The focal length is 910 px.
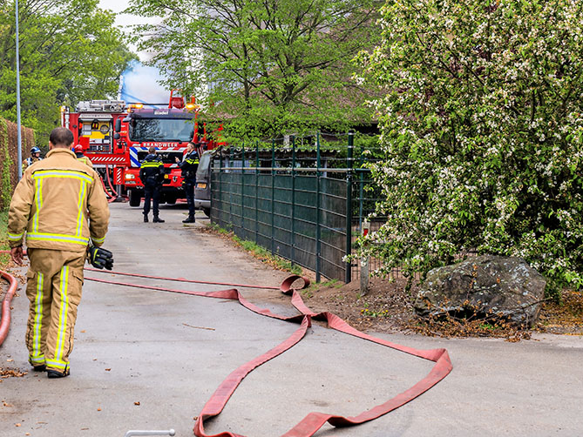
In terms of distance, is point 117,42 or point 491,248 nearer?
point 491,248

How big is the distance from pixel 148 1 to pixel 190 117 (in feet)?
23.0

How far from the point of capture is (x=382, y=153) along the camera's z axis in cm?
1206

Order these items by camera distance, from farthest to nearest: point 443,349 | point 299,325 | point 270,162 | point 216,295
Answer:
point 270,162 > point 216,295 > point 299,325 > point 443,349

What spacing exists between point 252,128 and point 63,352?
18270mm

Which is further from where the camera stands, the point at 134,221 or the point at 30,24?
the point at 30,24

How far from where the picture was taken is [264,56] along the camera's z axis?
79.3ft

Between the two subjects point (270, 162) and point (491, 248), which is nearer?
point (491, 248)

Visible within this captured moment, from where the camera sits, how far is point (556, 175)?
379 inches

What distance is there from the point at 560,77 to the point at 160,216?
63.5 feet

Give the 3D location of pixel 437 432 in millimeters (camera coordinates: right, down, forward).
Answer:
(828, 1220, 5234)

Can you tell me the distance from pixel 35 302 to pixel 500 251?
4939 millimetres

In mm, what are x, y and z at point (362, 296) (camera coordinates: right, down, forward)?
(832, 910, 10651)

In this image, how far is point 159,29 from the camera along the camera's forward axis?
25378 mm

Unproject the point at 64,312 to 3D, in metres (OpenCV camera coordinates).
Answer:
(-1.71, 0.71, 6.77)

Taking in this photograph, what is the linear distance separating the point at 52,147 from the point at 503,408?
3963 mm

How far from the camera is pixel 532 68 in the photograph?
30.4ft

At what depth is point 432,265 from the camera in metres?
9.93

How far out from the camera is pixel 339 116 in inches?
958

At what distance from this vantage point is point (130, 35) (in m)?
25.5

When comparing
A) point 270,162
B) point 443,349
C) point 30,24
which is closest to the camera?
point 443,349

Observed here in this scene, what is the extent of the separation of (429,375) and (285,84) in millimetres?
18329

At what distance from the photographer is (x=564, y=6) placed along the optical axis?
931 cm
